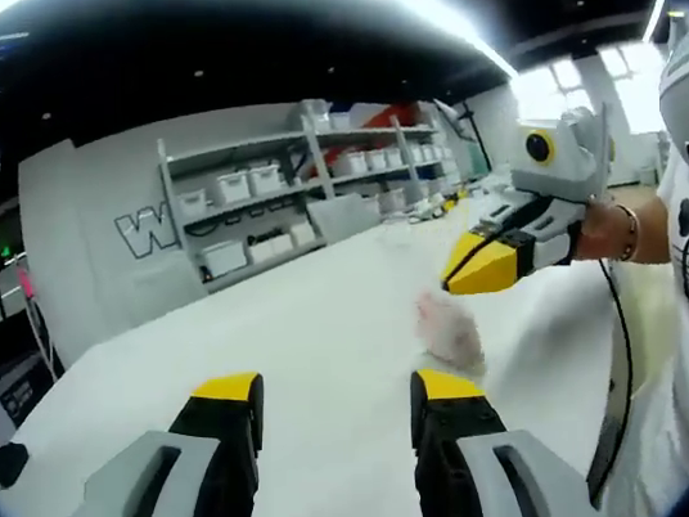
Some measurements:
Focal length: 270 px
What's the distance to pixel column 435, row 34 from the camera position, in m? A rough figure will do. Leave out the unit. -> 2.8
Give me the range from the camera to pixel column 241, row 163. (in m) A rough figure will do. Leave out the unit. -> 2.9
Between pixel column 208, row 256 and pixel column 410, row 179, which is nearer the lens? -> pixel column 208, row 256
